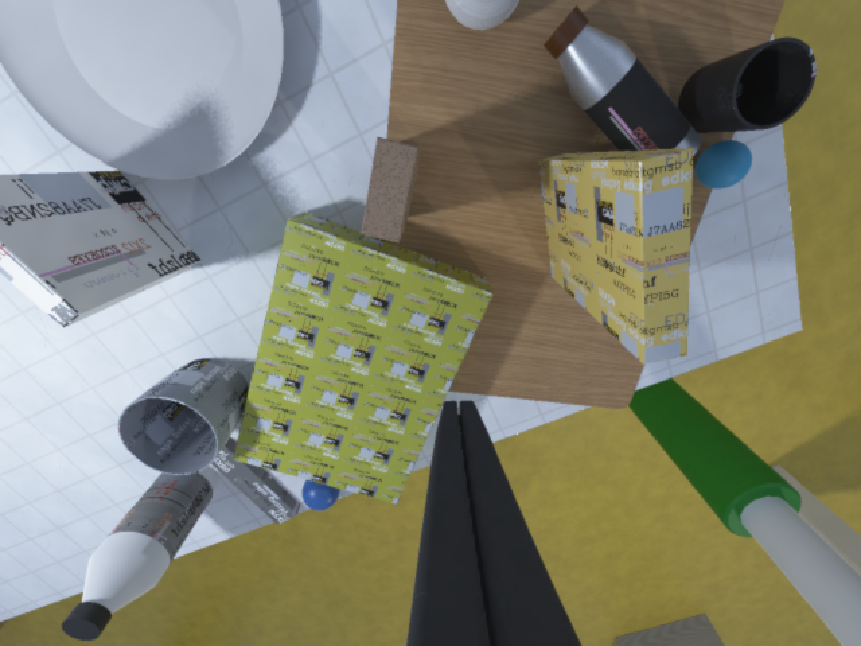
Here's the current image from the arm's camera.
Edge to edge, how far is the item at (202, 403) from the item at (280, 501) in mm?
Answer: 25 mm
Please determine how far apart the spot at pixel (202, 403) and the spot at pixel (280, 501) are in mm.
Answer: 188 mm
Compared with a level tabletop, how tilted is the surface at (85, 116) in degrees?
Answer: 27 degrees
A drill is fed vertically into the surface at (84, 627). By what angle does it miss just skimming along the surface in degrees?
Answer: 89 degrees
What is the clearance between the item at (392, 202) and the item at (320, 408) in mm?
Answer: 24 mm
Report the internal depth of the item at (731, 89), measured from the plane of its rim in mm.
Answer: 61 mm
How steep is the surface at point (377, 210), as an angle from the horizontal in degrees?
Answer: 0 degrees
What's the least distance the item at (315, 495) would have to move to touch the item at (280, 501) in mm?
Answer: 34 mm
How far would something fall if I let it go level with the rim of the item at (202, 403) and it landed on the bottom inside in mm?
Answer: 76 mm
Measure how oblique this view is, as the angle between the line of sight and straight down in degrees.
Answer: 23 degrees
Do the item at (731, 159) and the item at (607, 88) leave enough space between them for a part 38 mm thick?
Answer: no
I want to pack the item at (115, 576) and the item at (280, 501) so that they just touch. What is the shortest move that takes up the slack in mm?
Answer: 20 mm
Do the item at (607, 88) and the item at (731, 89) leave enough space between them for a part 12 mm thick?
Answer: no
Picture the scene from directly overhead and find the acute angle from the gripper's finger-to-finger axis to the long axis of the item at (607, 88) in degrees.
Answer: 41 degrees
